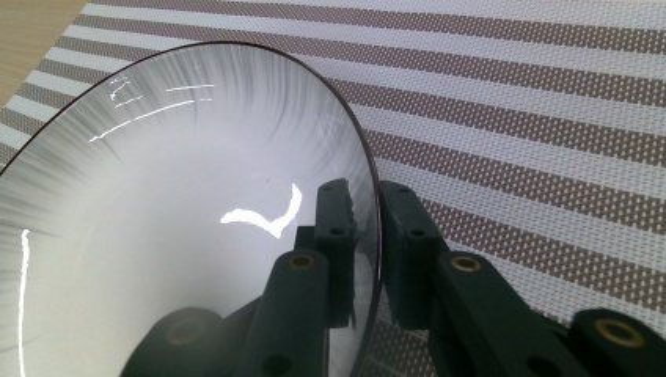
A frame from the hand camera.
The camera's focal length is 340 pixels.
Compute the depth of the spot at pixel (600,101) in camera coordinates. Round it.
=> 5 inches.
Using depth, how far is the spot at pixel (600,101) from the spot at pixel (102,294)? Round it.
=> 8 inches.
What distance separates the spot at pixel (591,126) from the spot at pixel (269,91)? Round it.
=> 5 inches.
